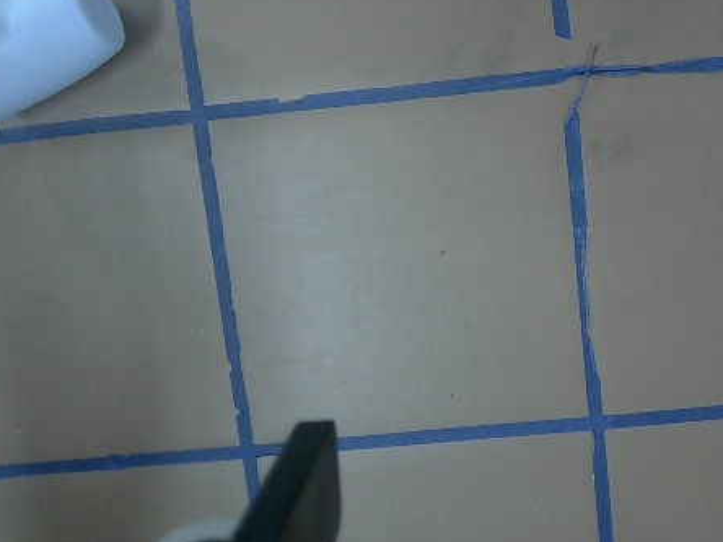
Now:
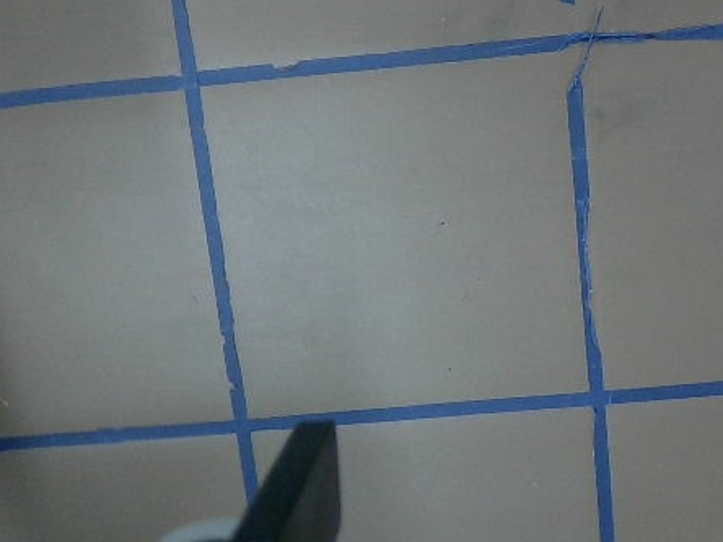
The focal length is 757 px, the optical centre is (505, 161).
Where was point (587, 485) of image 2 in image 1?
[587, 509]
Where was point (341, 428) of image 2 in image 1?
[343, 453]
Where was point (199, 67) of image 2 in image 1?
[207, 102]
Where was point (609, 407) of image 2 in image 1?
[608, 432]
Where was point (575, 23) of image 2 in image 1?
[572, 57]
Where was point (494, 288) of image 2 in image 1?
[494, 316]
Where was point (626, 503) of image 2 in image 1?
[625, 527]
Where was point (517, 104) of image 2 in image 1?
[515, 136]
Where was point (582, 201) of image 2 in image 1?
[579, 229]
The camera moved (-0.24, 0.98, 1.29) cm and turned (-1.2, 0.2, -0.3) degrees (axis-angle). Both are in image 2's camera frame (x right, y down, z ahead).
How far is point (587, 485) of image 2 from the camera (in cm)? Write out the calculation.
Match in image 1: (587, 509)
Lens distortion: small
Corrected for the turn = (587, 509) rotated by (1.2, -0.2, 0.3) degrees = (582, 490)
Disparity in x = 582 - 587 = -5 px, too small to triangulate
Depth: about 51.6 cm
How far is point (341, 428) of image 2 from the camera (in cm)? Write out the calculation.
Match in image 1: (343, 453)
Lens distortion: small
Corrected for the turn = (343, 453) rotated by (1.2, -0.2, 0.3) degrees = (340, 434)
Disparity in y = 434 - 428 = 6 px, too small to triangulate
Depth: about 51.4 cm
